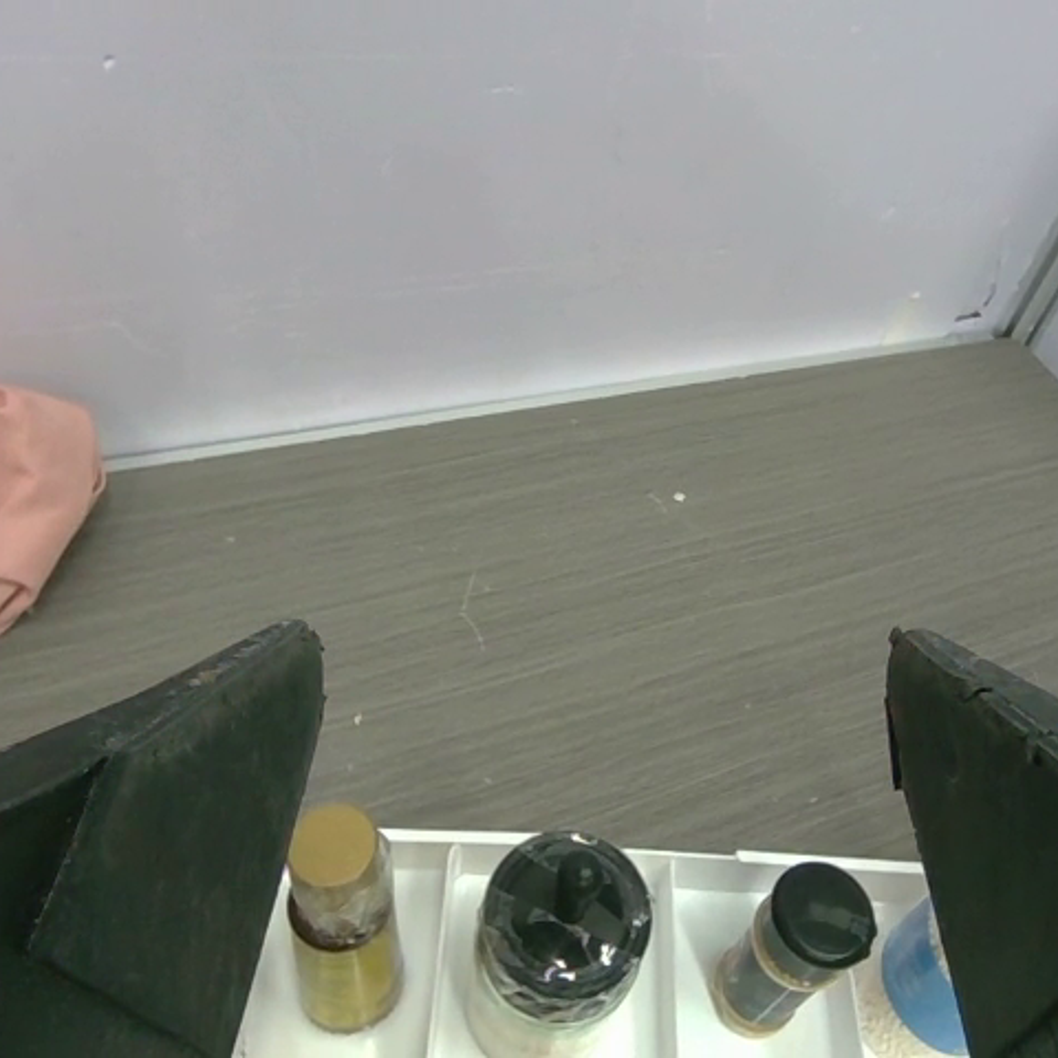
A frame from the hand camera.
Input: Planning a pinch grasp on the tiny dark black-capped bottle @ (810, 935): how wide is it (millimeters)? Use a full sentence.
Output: From the image, the width of the tiny dark black-capped bottle @ (810, 935) is estimated at 38mm.
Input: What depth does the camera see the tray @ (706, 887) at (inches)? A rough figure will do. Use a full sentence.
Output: The camera is separated from the tray @ (706, 887) by 18in.
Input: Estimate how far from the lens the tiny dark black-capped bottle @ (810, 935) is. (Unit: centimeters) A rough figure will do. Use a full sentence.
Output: The range from the camera to the tiny dark black-capped bottle @ (810, 935) is 35cm.
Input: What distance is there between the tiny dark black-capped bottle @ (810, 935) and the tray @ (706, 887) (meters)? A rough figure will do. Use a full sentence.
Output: The vector from the tiny dark black-capped bottle @ (810, 935) to the tray @ (706, 887) has a length of 0.11m.
